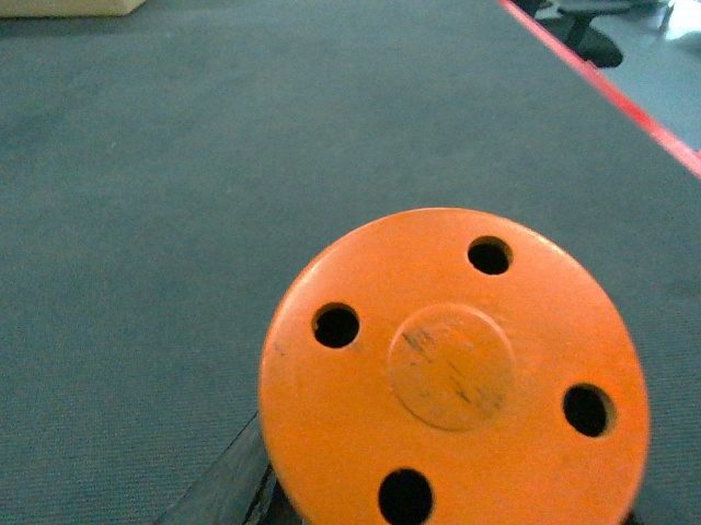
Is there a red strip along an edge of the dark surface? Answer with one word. Yes
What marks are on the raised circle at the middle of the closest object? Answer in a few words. Dark scuffs or smudges
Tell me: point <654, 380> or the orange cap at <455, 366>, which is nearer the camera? orange cap at <455, 366>
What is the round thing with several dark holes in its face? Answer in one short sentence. It is an orange disc-shaped object, like a cap or knob, with a raised circle in the middle.
